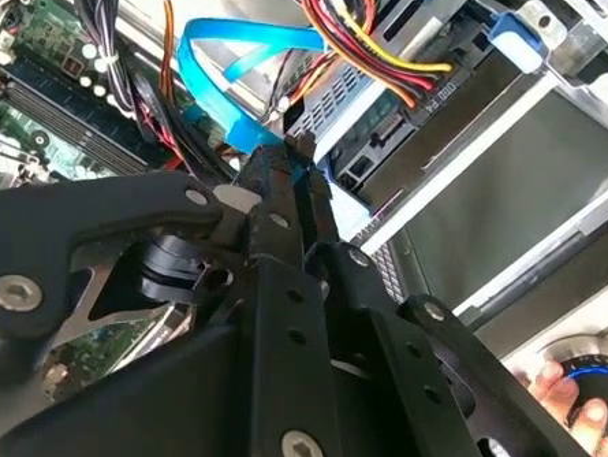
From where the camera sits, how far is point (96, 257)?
0.291 ft

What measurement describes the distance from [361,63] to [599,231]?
9.7 cm

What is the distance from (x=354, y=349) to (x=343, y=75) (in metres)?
0.15

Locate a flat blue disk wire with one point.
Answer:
(226, 30)

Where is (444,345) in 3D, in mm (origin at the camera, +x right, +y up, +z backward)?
(28, -23, -111)

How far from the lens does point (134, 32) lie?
304 mm

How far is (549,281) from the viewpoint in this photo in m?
0.20

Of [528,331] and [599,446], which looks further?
[599,446]

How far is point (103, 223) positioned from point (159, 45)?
250mm

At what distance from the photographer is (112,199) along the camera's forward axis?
94 millimetres

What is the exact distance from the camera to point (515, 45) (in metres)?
0.16

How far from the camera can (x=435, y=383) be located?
0.09 m

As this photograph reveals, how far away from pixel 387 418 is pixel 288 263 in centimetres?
3.5

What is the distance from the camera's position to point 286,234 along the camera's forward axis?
117 millimetres

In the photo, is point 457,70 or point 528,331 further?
point 528,331

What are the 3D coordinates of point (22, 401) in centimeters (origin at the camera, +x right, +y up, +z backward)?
(-3.5, -2.1, -6.4)

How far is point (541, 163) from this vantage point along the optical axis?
252 millimetres
